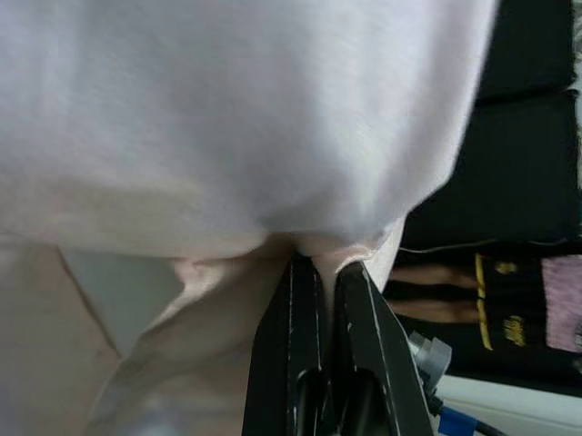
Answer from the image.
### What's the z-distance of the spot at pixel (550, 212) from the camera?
829 mm

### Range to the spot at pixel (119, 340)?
102 mm

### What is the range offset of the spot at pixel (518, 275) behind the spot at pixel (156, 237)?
845 mm

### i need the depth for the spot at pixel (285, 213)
74 mm

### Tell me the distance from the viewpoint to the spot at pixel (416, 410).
61 mm

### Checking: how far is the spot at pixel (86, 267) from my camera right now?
102 mm

